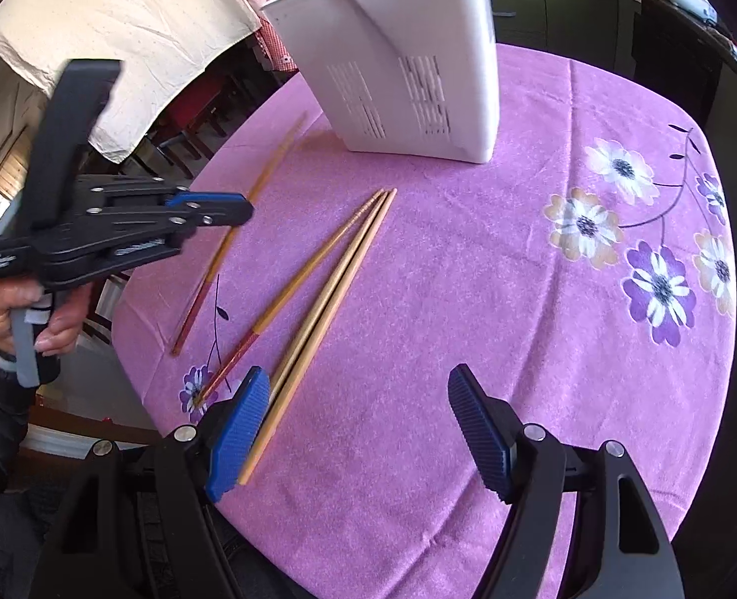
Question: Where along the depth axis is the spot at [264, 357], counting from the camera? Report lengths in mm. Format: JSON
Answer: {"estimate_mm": 206}

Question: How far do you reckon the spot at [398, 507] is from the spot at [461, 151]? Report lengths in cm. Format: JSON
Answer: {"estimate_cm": 24.4}

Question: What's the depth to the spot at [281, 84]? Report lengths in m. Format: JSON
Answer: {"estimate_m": 1.702}

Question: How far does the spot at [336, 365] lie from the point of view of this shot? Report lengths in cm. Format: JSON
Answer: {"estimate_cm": 18.8}

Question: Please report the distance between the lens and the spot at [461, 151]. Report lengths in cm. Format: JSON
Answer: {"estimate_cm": 20.8}

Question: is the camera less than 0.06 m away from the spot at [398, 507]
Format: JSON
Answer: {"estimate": false}

